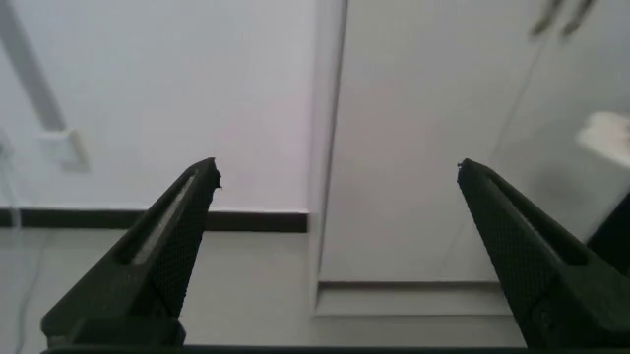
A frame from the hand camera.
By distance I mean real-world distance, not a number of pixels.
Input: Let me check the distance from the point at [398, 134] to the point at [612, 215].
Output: 406 millimeters
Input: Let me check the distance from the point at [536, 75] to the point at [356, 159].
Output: 238 millimeters
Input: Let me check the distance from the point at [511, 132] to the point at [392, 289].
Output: 440 millimeters
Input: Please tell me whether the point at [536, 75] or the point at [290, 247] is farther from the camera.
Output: The point at [290, 247]
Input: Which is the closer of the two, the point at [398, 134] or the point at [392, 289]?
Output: The point at [398, 134]
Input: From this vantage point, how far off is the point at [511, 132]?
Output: 423 millimeters
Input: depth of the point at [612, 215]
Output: 510 millimeters
